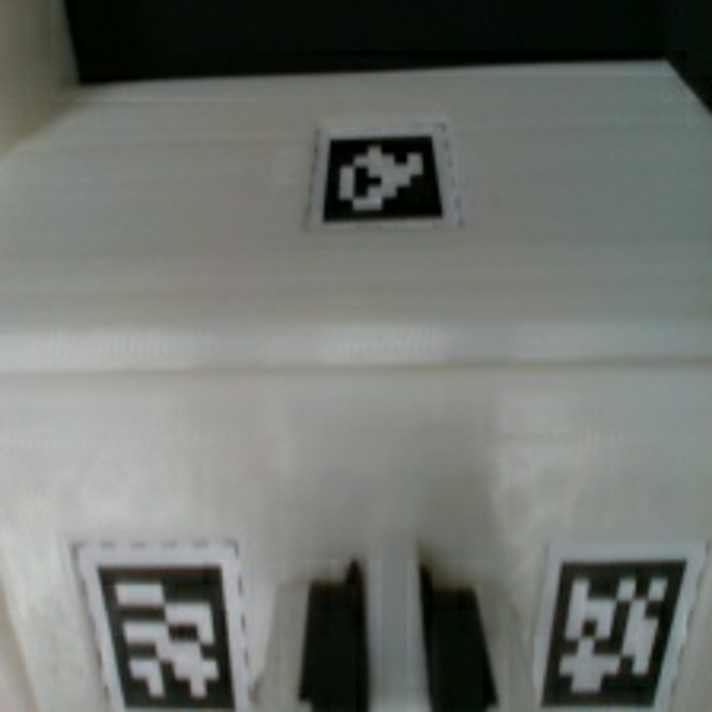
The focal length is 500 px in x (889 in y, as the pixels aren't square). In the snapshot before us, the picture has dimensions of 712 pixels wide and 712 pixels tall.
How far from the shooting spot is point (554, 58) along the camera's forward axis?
0.110 metres

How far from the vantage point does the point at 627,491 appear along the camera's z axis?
0.075 metres

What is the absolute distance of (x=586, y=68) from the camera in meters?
0.109

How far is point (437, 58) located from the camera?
0.111m

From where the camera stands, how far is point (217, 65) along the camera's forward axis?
0.377ft

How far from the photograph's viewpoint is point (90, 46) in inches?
4.55

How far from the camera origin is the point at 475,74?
0.359 ft

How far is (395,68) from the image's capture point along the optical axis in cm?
11.2

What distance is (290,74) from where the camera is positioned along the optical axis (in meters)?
0.114
